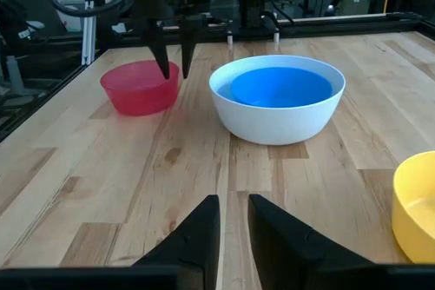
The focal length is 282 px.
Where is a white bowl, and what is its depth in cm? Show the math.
Location: (275, 122)
Edge pixels: (213, 99), (341, 99)
Size in the image = 341 − 213 = 128 px
Actual size ≈ 14.1 cm
Distance from the camera = focal length × actual size ÷ size in the image = 282 × 14.1 ÷ 128 = 31.1 cm
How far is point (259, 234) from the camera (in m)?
0.088
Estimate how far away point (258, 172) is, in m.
0.301
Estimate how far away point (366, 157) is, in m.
0.306
